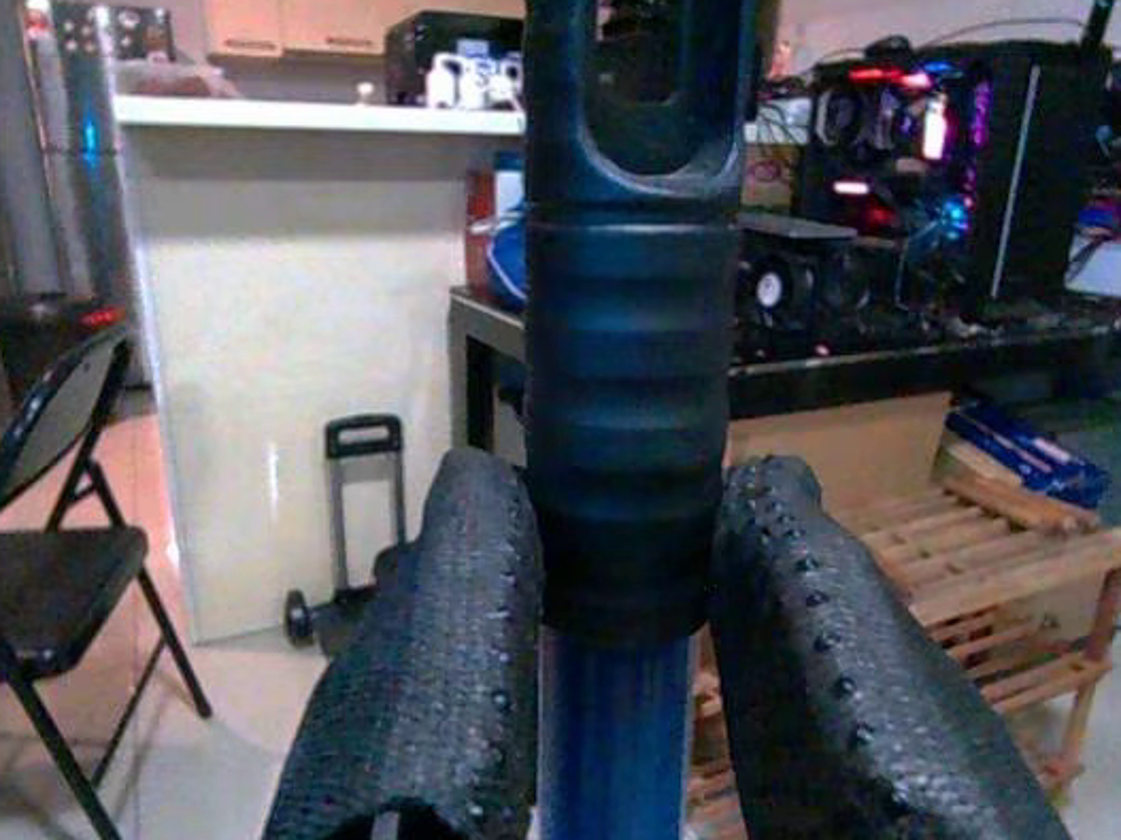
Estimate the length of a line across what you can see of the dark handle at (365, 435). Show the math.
Physical size: about 13.6 cm
Endpoints: (326, 440), (400, 431)
Apparent size = sqrt((400 - 326)^2 + (440 - 431)^2) = 75 px
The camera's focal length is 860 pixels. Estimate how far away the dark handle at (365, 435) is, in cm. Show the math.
Depth = focal length * physical size / apparent size = 860 * 13.6 / 75 = 155.9 cm
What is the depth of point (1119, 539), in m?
1.121
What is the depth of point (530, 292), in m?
0.090
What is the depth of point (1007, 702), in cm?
110.6
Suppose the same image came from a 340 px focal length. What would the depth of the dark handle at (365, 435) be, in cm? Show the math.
Depth = focal length * physical size / apparent size = 340 * 13.6 / 75 = 61.7 cm
